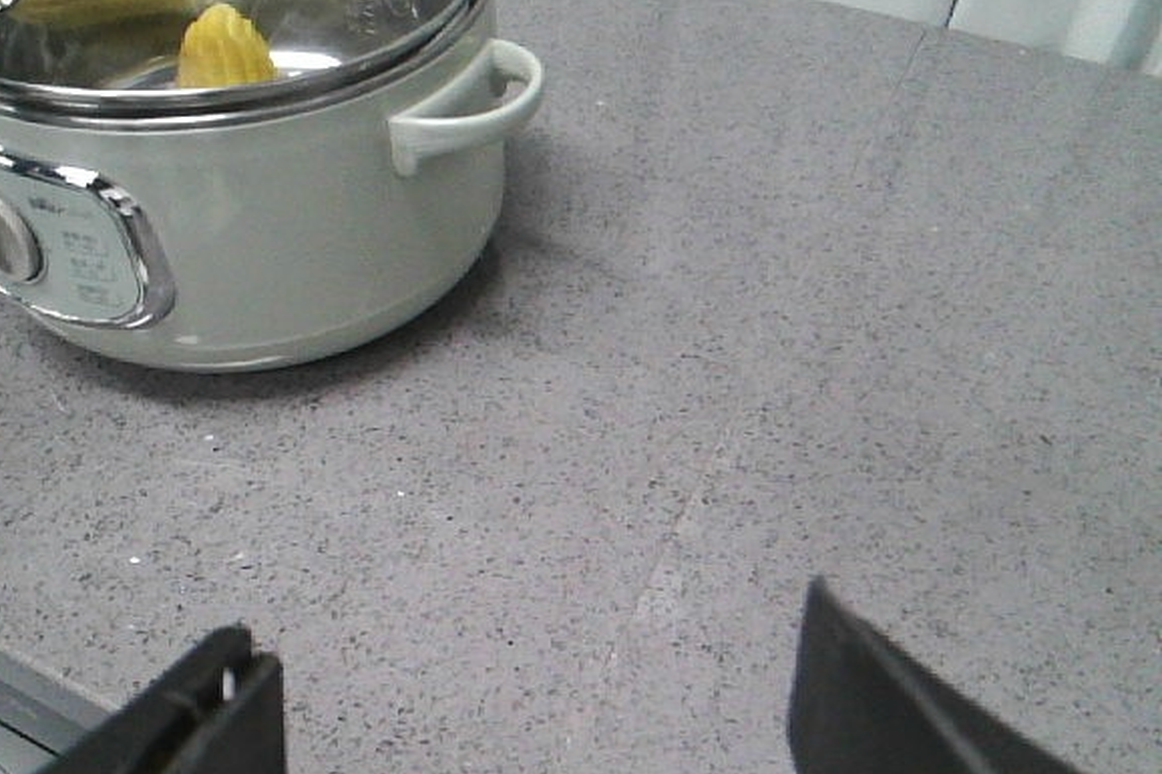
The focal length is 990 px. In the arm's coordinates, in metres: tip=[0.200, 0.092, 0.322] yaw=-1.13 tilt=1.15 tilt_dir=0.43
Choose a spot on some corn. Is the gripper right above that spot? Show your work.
Corn: pixel (226, 51)
Where the gripper would land: below the image
Offset right in the image ≈ -0.131 m
Offset up in the image ≈ 0.380 m
Image right, in the arm's axes = (cos(yaw), sin(yaw)) = (cos(-1.13), sin(-1.13)) = (0.427, -0.904)
Image up, in the arm's axes = (-sin(yaw), cos(yaw)) = (0.904, 0.427)
Move = offset right * image right + offset up * image up = -0.131 * (0.427, -0.904) + 0.380 * (0.904, 0.427) = (0.288, 0.281) m
New position = tip + move = (0.200, 0.092) + (0.288, 0.281) = (0.488, 0.373) m
Distance to move = sqrt(0.288^2 + 0.281^2) = 0.402 m
Lined up (within 0.02 m)? 0.402 >= 0.02, so no
